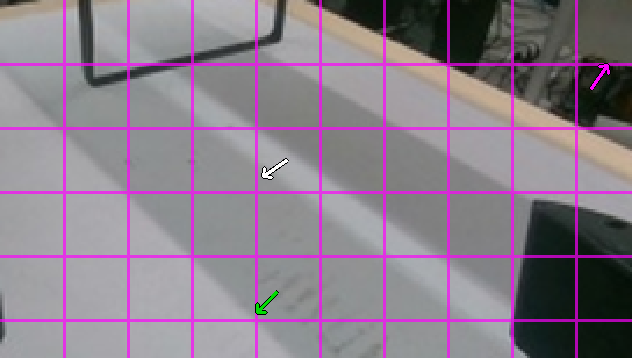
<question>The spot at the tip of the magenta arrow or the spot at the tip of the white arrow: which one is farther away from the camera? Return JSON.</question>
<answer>{"result": "spot at the tip of the magenta arrow"}</answer>
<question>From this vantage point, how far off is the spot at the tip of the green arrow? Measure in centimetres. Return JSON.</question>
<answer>{"result_cm": 32.8}</answer>
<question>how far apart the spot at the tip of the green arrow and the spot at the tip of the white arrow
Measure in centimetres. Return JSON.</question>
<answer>{"result_cm": 13.4}</answer>
